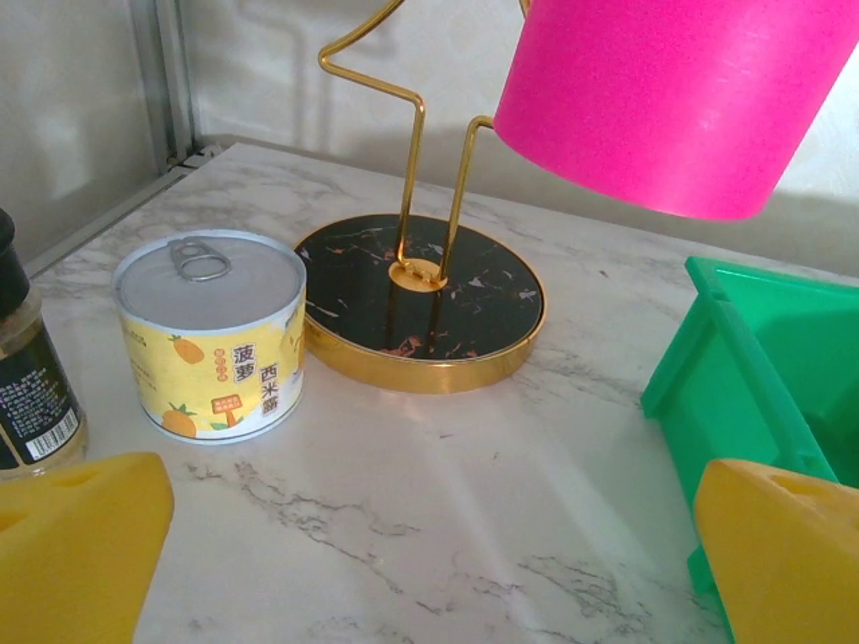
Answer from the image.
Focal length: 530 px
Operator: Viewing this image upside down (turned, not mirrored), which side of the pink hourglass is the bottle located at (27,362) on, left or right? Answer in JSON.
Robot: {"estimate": "right"}
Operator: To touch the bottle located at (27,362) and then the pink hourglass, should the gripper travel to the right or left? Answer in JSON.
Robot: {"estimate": "right"}
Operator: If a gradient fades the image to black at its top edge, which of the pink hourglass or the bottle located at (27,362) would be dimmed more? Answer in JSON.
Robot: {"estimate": "the pink hourglass"}
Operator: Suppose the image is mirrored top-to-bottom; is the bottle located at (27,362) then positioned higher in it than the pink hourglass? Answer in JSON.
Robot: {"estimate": "yes"}
